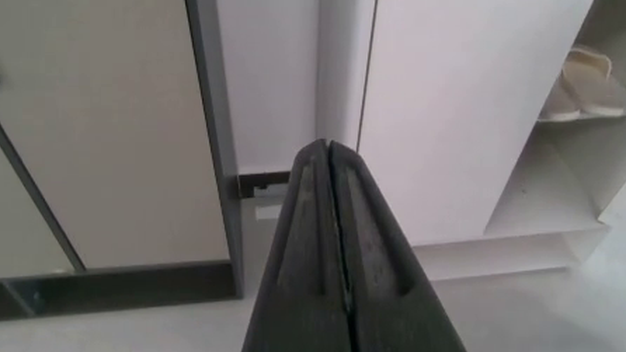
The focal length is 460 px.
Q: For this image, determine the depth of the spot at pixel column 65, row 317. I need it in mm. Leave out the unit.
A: 935
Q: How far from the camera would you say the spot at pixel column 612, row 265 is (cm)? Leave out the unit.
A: 108.7
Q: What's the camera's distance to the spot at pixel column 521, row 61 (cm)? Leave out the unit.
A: 63.3
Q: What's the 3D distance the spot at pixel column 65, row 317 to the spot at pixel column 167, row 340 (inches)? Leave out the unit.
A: 9.0
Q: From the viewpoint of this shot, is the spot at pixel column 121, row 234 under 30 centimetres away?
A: no
